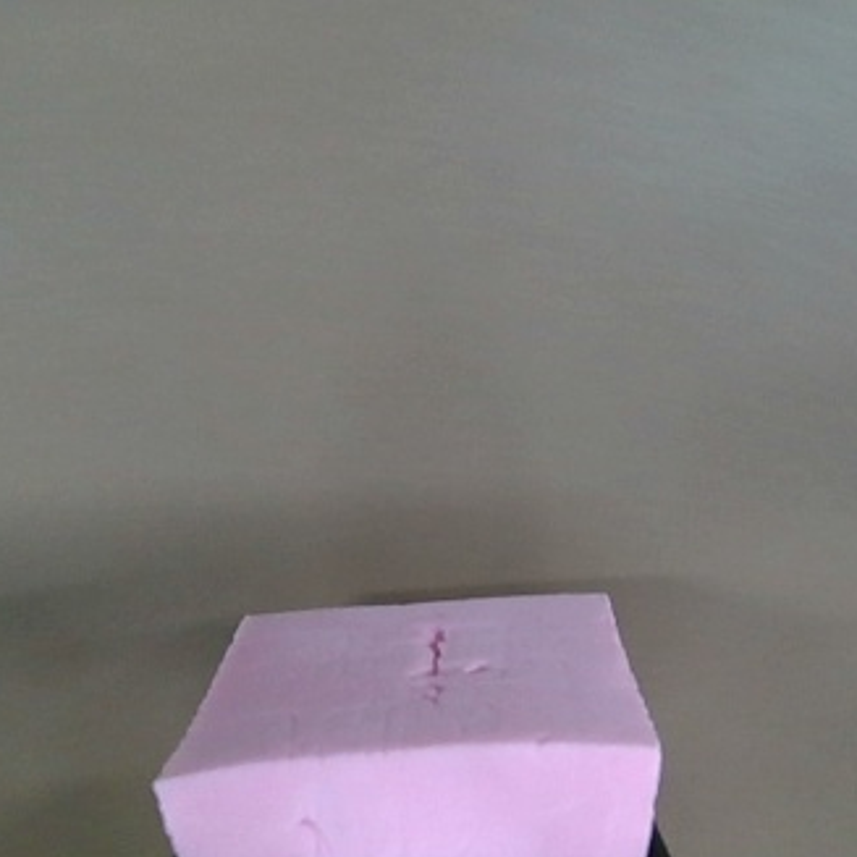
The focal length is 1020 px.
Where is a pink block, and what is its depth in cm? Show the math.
Location: (404, 792)
Endpoints: (174, 841), (646, 841)
Span in the image = 646 - 174 = 472 px
Physical span: about 5.9 cm
Depth = focal length * physical span / span in the image = 1020 * 5.9 / 472 = 12.8 cm
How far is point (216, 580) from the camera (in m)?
0.20
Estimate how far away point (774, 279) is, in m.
0.20
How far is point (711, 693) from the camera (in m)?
0.21
